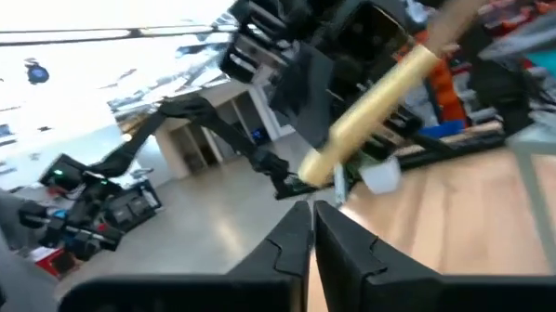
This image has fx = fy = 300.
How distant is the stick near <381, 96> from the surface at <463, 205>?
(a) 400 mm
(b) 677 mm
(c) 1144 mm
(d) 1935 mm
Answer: a
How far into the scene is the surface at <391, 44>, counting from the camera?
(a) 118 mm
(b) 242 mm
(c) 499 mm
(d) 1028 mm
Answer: b
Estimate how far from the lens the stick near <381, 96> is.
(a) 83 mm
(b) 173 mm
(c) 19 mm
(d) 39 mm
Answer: b
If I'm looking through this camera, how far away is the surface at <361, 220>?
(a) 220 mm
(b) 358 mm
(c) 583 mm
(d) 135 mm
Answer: c
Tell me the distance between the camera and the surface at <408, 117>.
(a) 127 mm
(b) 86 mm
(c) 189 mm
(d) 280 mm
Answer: d
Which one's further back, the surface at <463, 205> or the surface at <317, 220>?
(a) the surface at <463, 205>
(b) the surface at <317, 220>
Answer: a
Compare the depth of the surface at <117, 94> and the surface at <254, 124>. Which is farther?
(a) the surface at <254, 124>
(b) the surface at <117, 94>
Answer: a
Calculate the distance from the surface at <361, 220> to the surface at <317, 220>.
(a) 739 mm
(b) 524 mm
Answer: b
